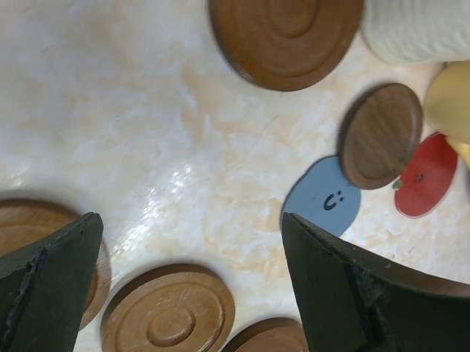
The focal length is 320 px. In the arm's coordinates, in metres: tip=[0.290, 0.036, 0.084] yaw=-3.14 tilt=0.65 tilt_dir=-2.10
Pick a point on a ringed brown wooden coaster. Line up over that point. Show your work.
Ringed brown wooden coaster: at (170, 311)
Spot straight below the gripper: (152, 174)
Error right in the image ≈ 0.010 m
Error up in the image ≈ -0.113 m
Image right, in the arm's axes = (cos(yaw), sin(yaw)) = (cos(-3.14), sin(-3.14)) = (-1.000, -0.002)
Image up, in the arm's axes = (-sin(yaw), cos(yaw)) = (0.002, -1.000)
Move = error right · image right + error up · image up = 0.010 · (-1.000, -0.002) + (-0.113) · (0.002, -1.000) = (-0.010, 0.113) m
Goal = tip + move = (0.290, 0.036) + (-0.010, 0.113) = (0.280, 0.149) m
Distance to move = √((-0.010)² + 0.113²) = 0.113 m
Lined up before the move (within 0.02 m)? 0.113 ≥ 0.02, so no
